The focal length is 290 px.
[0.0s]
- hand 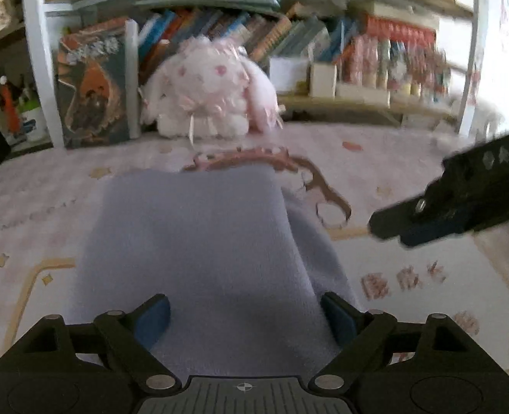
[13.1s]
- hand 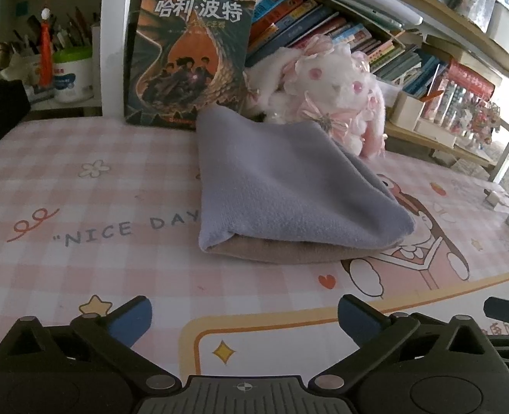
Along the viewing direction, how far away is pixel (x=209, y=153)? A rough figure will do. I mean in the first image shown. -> 428 mm
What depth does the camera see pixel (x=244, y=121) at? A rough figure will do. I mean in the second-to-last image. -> 460 mm
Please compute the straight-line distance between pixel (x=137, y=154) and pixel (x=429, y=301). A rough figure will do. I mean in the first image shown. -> 446 mm
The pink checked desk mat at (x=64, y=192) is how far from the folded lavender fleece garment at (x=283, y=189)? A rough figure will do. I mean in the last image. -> 227 mm
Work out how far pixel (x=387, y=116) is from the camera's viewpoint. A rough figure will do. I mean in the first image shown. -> 563 mm
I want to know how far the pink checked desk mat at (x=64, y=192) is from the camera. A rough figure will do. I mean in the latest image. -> 259 mm
